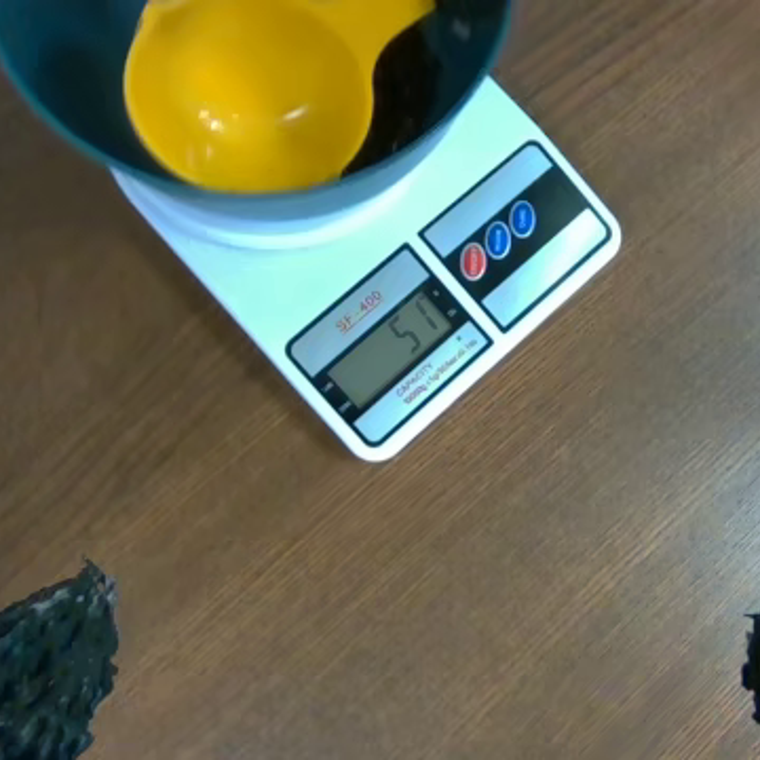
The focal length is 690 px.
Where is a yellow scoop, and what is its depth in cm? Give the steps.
Position in the image: (248, 70)
Edge pixels: (125, 97), (372, 97)
Size in pixels = 372 - 125 = 247 px
Actual size ~ 6.4 cm
Depth = focal length * actual size / size in pixels = 690 * 6.4 / 247 = 17.9 cm
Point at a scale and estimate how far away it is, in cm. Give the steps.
Position in the image: (389, 294)
Edge pixels: (242, 326), (505, 94)
Size in pixels = sqrt((505 - 242)**2 + (326 - 94)**2) = 351 px
Actual size ~ 15.2 cm
Depth = focal length * actual size / size in pixels = 690 * 15.2 / 351 = 29.9 cm
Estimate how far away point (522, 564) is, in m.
0.294
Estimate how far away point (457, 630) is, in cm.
28.8
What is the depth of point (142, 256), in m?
0.303
